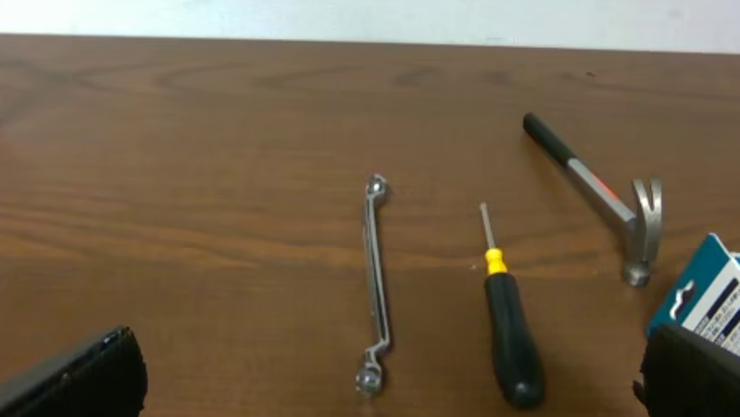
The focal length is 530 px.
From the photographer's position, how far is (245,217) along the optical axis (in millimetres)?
365

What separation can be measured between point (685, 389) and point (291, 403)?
21.2cm

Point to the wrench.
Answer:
(374,283)

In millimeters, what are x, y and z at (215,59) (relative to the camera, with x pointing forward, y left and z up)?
(556, 162, 157)

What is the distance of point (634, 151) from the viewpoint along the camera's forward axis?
427 millimetres

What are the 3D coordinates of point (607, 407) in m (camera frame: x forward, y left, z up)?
(0.260, -0.115, -0.096)

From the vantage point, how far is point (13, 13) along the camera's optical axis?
60.1cm

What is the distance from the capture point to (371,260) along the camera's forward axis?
13.04 inches

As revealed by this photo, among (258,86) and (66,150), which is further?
(258,86)

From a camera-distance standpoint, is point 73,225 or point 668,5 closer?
point 73,225

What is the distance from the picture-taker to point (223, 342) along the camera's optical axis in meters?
0.290

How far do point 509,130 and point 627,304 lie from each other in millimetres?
192

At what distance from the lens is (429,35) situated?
583mm

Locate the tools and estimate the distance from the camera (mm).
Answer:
(370, 375), 264 mm

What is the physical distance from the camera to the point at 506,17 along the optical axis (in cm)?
56.3

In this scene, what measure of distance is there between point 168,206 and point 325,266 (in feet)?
0.416

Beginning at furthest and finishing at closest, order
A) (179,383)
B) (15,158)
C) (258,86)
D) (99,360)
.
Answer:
(258,86) > (15,158) > (179,383) > (99,360)

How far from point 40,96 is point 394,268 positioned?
1.273ft

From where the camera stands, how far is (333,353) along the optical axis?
284 millimetres
